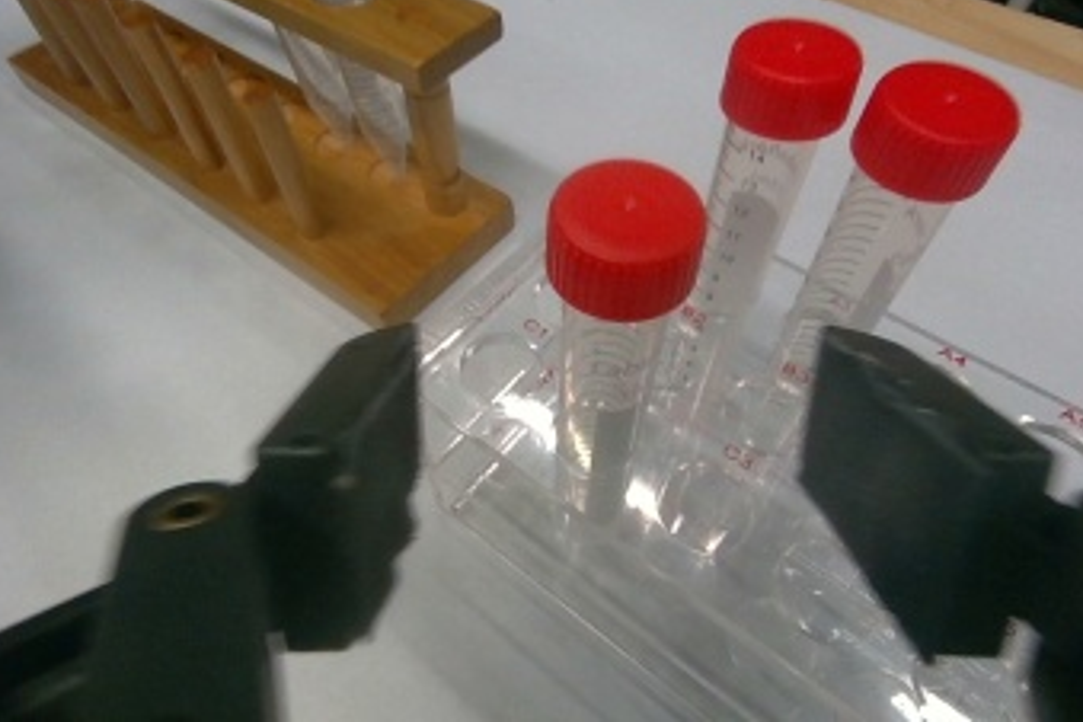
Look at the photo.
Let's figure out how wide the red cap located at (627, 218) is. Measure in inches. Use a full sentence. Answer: The red cap located at (627, 218) is roughly 0.8 in across.
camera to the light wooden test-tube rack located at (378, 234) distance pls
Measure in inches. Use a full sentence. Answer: The range from the camera to the light wooden test-tube rack located at (378, 234) is 9.5 in.
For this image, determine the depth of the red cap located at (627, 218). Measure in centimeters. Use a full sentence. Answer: The red cap located at (627, 218) is at a depth of 8.8 cm.
